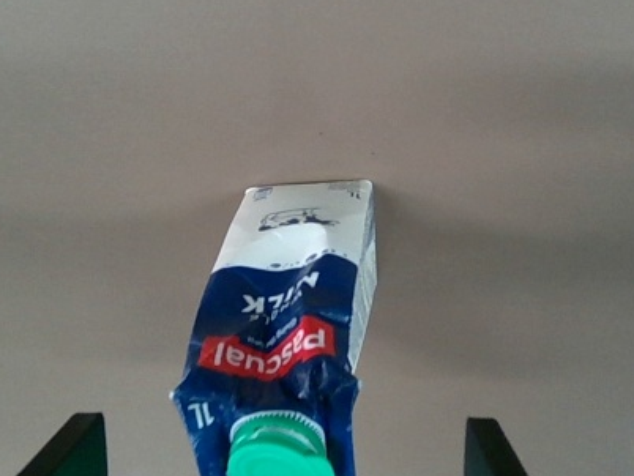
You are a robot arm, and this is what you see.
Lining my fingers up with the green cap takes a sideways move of 0.5 cm to the left.
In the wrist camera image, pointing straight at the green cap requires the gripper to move down.
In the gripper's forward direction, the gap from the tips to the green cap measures 2.1 cm.
